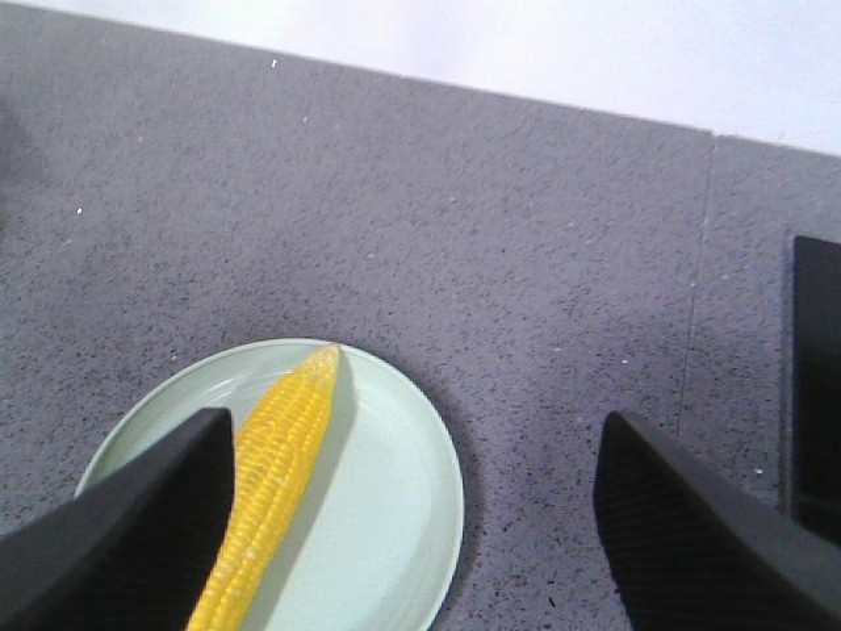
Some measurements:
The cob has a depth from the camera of 328mm.
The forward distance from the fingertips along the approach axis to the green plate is 160mm.
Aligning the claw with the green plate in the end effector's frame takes 26mm left and 173mm down.
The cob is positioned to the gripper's left.
